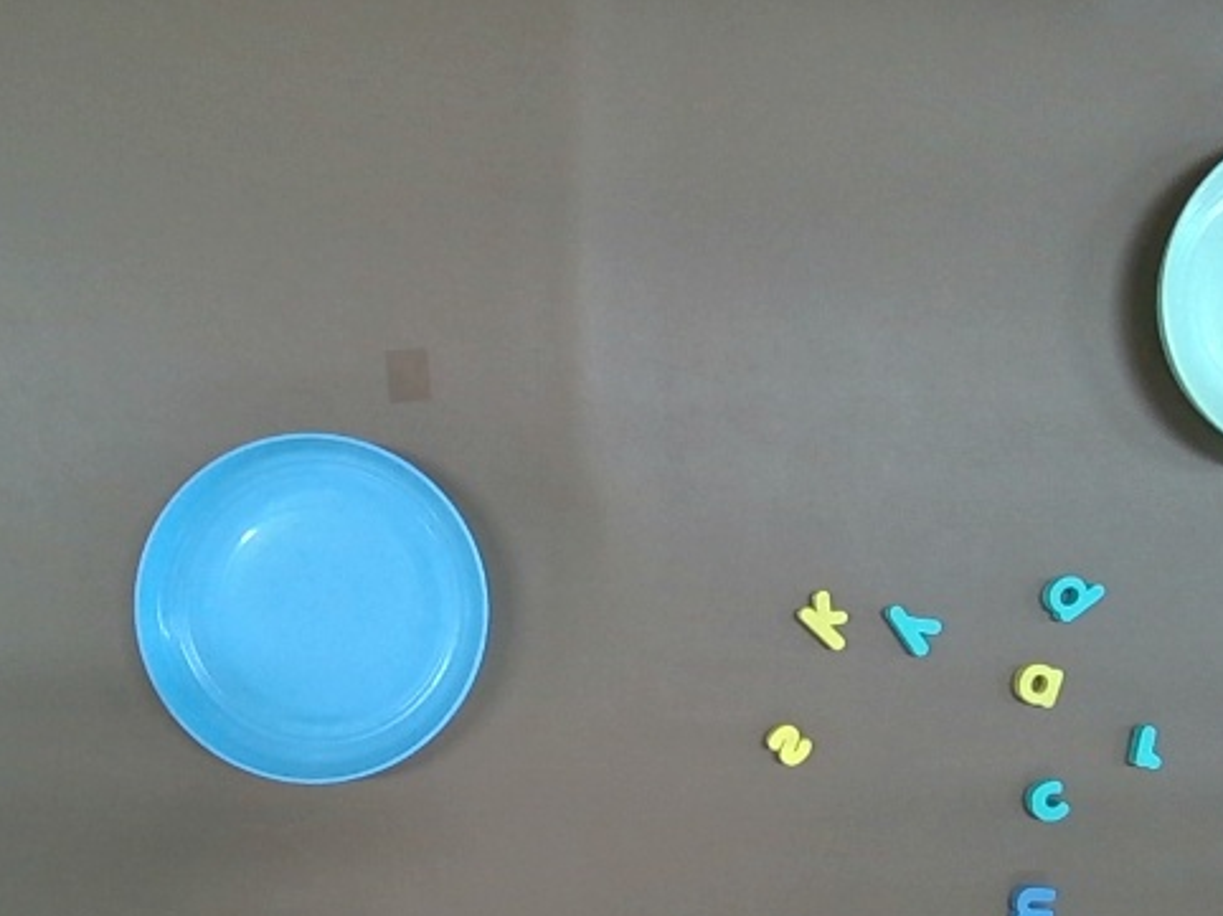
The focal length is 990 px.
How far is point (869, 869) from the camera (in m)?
0.598
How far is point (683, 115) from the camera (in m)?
0.561
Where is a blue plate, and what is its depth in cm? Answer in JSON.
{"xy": [313, 610], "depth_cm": 57.1}
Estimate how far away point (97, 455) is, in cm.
56.6
